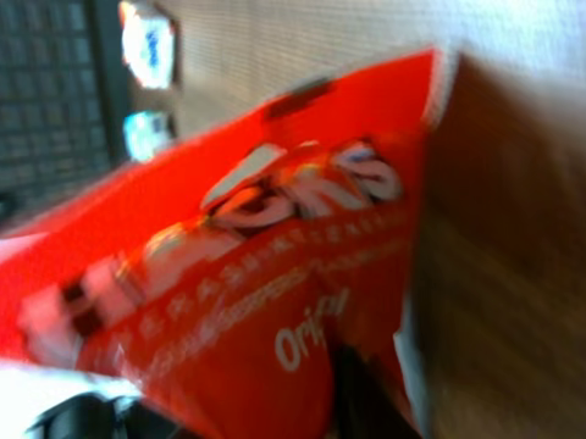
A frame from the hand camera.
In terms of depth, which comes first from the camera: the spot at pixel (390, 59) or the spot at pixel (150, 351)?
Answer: The spot at pixel (150, 351)
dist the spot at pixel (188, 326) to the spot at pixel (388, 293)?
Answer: Around 58 millimetres
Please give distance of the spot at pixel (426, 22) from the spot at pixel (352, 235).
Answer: Around 60 millimetres
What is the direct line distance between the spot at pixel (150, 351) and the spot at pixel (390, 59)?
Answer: Around 101 millimetres
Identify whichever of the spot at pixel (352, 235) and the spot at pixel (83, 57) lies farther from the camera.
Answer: The spot at pixel (83, 57)
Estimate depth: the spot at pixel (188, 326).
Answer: Around 83 millimetres
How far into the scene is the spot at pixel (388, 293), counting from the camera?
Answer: Around 113 millimetres
